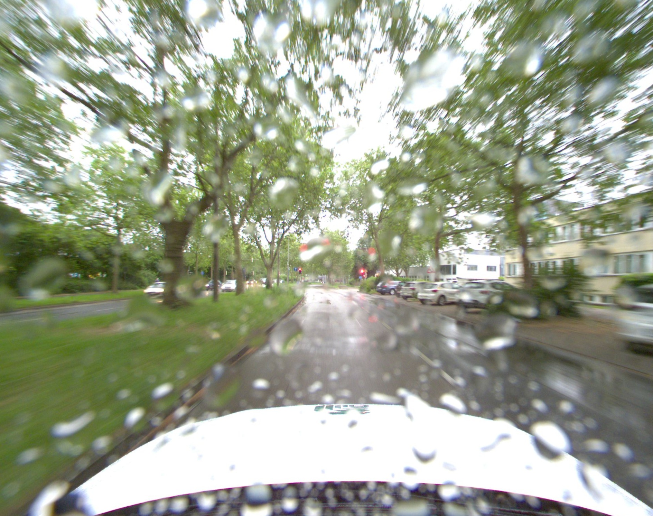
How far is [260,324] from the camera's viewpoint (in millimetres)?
9445

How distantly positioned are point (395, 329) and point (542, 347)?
3.73 meters

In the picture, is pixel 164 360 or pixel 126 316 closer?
pixel 164 360

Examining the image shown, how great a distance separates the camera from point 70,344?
217 inches

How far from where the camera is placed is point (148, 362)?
184 inches

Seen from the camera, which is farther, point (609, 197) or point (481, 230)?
point (481, 230)

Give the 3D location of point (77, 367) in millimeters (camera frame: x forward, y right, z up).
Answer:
(4116, -3027, -1319)

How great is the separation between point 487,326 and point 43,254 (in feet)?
120

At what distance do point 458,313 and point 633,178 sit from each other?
27.8 feet

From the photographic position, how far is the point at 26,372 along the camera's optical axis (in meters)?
4.06

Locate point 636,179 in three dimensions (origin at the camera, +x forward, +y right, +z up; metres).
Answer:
(14.69, 13.81, 3.43)

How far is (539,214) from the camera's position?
17.5 m

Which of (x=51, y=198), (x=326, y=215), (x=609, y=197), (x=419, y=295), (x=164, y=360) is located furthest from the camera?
(x=326, y=215)

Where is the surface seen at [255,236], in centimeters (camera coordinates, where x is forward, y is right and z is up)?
(3956, -815, 235)

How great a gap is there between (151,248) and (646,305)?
4841 cm

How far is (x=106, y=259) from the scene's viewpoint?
37411 millimetres

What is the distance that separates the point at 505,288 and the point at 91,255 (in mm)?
41511

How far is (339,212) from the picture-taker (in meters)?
35.5

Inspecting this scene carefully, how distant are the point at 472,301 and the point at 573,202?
7765mm

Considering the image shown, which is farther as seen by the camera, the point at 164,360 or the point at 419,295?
the point at 419,295

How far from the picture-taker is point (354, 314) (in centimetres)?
1361

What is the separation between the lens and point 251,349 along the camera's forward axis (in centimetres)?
705

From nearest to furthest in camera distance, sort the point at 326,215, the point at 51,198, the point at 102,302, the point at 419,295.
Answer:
the point at 419,295
the point at 51,198
the point at 102,302
the point at 326,215
